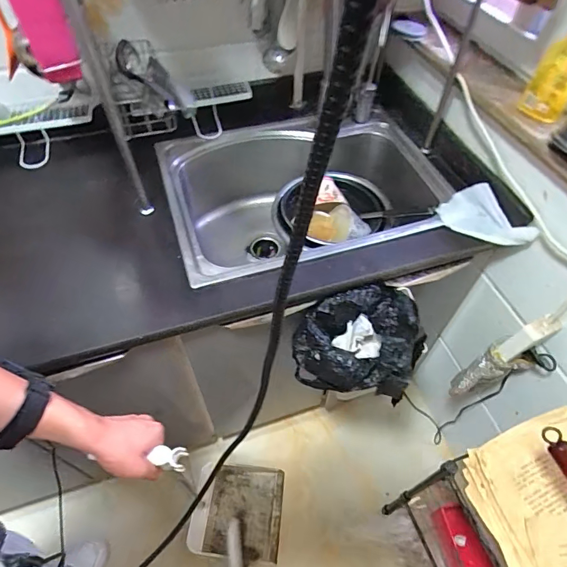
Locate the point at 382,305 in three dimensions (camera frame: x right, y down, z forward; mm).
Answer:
(189, 43, 788)

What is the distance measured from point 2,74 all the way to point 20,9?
15.19 inches

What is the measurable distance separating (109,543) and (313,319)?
0.921 metres

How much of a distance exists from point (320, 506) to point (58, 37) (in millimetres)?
1236

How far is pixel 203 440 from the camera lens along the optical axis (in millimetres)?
1255

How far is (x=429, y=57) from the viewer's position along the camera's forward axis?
960 millimetres

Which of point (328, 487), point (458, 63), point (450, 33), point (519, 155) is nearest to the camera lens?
point (519, 155)

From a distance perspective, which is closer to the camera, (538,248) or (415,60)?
(538,248)

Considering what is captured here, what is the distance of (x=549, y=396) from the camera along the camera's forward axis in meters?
1.078

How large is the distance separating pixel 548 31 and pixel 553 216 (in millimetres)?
360

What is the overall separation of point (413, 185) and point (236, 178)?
476mm

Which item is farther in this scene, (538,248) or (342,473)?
(342,473)

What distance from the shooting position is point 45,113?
2.968 ft

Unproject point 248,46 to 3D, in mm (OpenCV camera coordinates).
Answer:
(-86, -590, 1022)

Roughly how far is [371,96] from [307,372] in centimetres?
70.9

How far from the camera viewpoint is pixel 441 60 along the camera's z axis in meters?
0.942

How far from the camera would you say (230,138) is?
1048mm

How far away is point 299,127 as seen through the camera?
1.053m

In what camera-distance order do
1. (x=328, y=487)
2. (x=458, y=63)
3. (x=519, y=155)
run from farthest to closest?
(x=328, y=487) → (x=458, y=63) → (x=519, y=155)

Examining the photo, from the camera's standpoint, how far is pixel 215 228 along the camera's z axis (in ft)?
3.714

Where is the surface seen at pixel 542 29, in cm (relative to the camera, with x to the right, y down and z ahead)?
(50.9, -49.9, 80.6)

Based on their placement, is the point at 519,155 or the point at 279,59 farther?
the point at 279,59

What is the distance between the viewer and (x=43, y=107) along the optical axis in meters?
0.894
